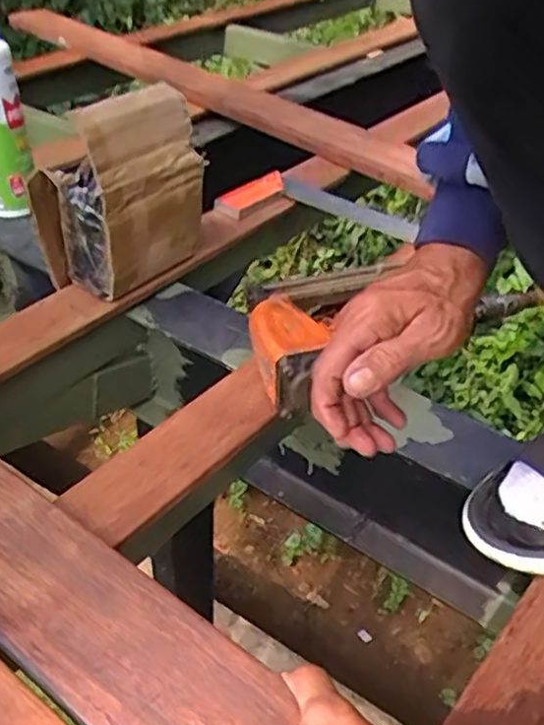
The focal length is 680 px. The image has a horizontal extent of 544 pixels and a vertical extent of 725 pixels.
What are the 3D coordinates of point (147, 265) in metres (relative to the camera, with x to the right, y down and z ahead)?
(-0.125, -0.094, 0.688)

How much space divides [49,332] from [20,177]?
1.012ft

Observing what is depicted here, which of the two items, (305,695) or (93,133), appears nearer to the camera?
(305,695)

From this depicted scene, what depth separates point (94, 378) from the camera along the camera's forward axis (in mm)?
709

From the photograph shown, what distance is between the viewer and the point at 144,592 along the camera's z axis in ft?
1.284

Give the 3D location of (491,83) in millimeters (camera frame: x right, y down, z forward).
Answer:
(85, -107, 288)

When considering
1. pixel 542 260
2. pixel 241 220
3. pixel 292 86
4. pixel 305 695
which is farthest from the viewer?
pixel 292 86

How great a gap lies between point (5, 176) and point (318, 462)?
0.509 meters

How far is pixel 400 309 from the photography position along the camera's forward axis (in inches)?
15.37

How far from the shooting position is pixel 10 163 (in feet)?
2.776

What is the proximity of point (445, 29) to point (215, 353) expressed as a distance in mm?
402

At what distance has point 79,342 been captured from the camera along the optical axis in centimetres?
65.9

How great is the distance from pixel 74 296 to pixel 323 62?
3.051 feet

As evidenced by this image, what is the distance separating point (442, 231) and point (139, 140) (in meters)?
0.329

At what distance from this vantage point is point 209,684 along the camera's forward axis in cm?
34.7

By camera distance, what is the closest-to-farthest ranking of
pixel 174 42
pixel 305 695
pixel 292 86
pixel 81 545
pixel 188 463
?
pixel 305 695 → pixel 81 545 → pixel 188 463 → pixel 292 86 → pixel 174 42

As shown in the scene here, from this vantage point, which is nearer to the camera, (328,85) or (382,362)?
(382,362)

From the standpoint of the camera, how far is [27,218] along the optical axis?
0.847 m

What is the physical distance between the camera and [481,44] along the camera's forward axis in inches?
11.02

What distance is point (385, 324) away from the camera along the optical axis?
391 mm

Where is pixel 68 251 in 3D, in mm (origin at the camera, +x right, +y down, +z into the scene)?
(-200, -107, 678)

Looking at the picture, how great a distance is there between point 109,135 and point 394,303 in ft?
1.109

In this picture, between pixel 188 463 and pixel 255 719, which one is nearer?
pixel 255 719
